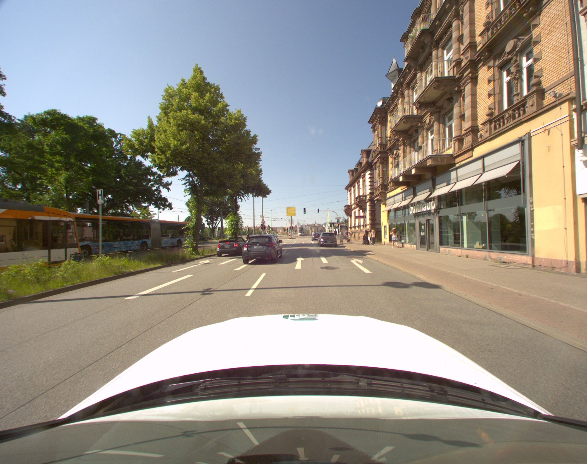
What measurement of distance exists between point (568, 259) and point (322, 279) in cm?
783

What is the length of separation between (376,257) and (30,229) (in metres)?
18.2

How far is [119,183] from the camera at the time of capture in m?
35.7

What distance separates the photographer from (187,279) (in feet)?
24.7

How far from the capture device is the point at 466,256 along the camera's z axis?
11.2m

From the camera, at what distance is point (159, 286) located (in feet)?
21.9

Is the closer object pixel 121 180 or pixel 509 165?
pixel 509 165

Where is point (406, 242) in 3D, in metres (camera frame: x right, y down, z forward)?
(8.93, 0.98, 17.99)

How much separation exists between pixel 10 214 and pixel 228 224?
17133 millimetres

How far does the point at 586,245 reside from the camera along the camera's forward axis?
22.0 ft

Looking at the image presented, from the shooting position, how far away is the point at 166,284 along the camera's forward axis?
689cm

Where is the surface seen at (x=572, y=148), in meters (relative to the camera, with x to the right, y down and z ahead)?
(8.60, -2.53, 6.86)

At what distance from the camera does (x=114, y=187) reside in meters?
34.3

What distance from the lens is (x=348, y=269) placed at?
8.79 meters

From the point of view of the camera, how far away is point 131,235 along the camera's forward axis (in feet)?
71.7

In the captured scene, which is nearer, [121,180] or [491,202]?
[491,202]

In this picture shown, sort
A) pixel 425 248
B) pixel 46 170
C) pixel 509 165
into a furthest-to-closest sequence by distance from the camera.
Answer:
pixel 46 170, pixel 425 248, pixel 509 165

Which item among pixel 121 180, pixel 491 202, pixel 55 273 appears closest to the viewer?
pixel 55 273

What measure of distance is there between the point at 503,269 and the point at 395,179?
10.7 meters

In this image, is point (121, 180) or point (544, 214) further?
point (121, 180)

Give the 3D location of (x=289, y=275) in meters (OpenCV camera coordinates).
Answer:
(-0.29, 1.51, 7.50)

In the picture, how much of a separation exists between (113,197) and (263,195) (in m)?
32.9

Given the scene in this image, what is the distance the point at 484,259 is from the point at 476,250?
56 centimetres
